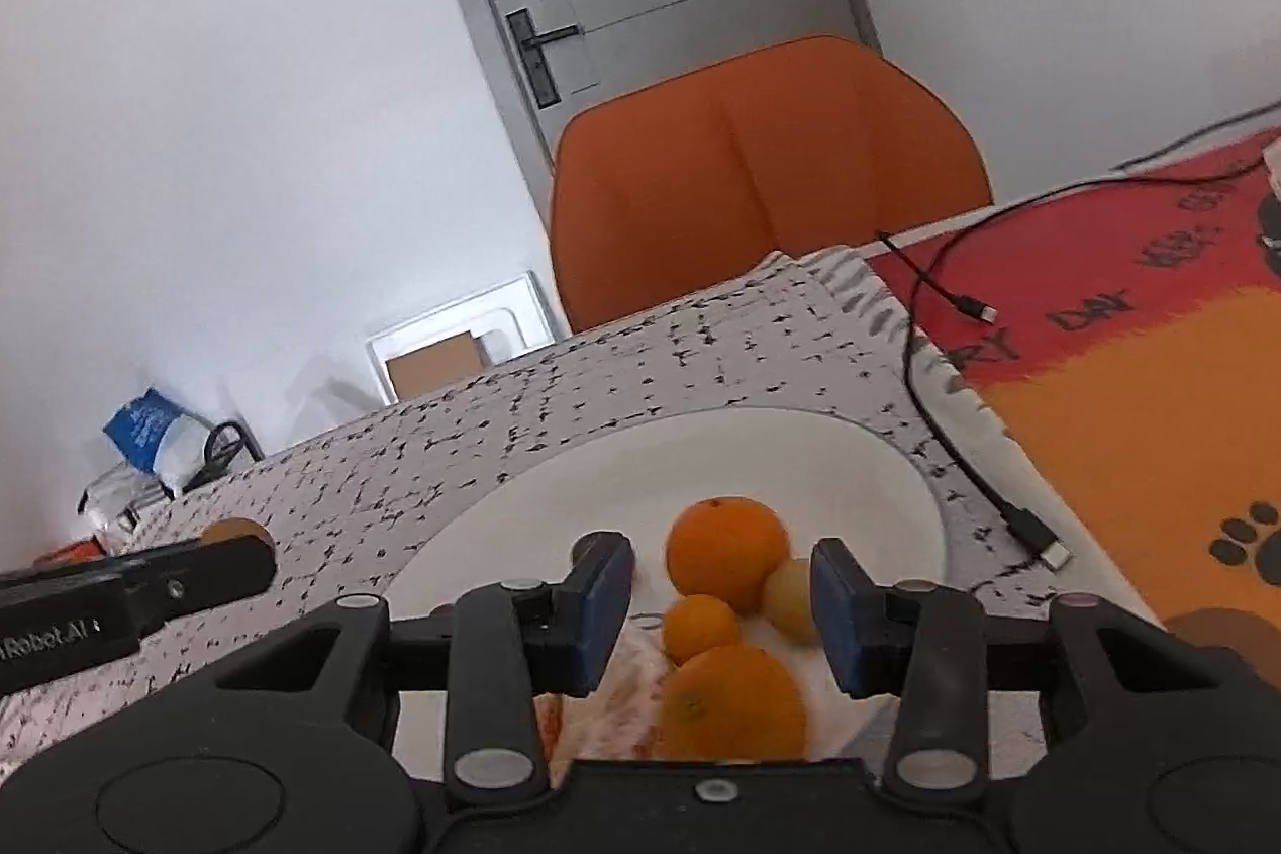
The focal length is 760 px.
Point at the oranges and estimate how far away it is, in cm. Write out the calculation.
Pixel: (725, 549)
Endpoints: (668, 533), (779, 565)
Size in the image = √((779 - 668)² + (565 - 533)²) = 116 px
Real size ≈ 3.9 cm
Distance = focal length × real size / size in the image = 760 × 3.9 / 116 = 25.6 cm
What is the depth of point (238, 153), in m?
1.532
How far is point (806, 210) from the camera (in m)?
0.820
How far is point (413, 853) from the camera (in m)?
0.045
